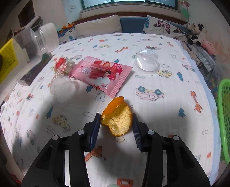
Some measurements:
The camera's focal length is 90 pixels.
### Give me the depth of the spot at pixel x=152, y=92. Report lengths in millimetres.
151 mm from the camera.

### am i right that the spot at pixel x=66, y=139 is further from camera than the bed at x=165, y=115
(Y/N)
N

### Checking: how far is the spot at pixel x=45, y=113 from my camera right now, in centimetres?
That's 14.8 cm.

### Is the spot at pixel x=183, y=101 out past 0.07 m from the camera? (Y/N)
Y

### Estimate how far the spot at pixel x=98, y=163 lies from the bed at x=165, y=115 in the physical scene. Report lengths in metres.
I get 0.123 m.

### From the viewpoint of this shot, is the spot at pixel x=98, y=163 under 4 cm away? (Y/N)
N

